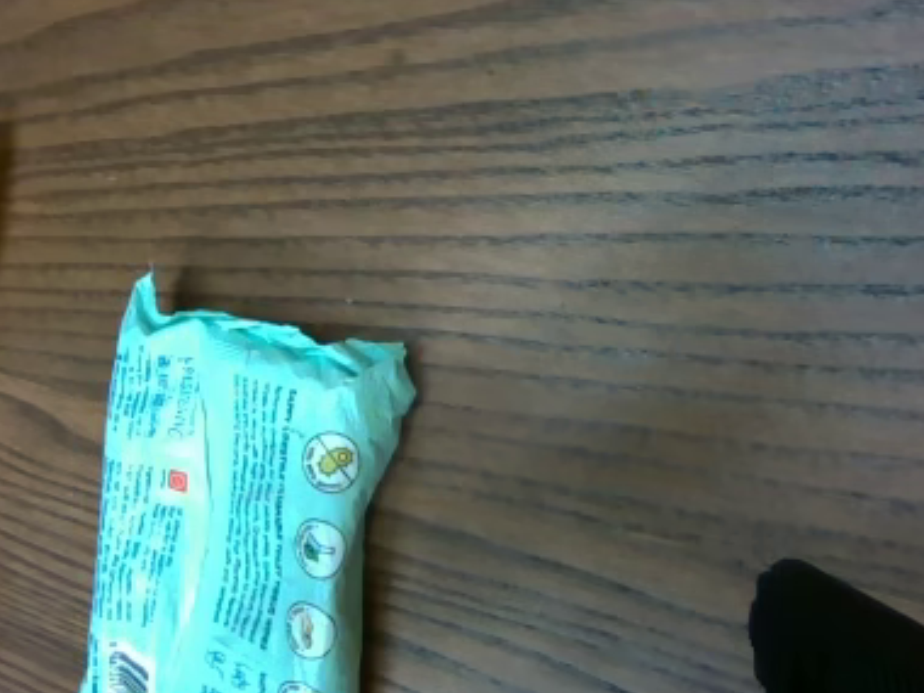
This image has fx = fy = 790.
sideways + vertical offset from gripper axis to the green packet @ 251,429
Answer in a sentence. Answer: The gripper should go 2.8 centimetres to the left and 2.6 centimetres down.
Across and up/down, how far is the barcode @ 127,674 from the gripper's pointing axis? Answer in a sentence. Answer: The sideways and vertical offset from the gripper's axis to the barcode @ 127,674 is 6.2 centimetres to the left and 9.1 centimetres down.
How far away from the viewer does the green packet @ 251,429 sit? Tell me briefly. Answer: Looks like 17.5 centimetres.
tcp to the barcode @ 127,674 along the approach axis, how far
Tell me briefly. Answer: About 6.5 centimetres.
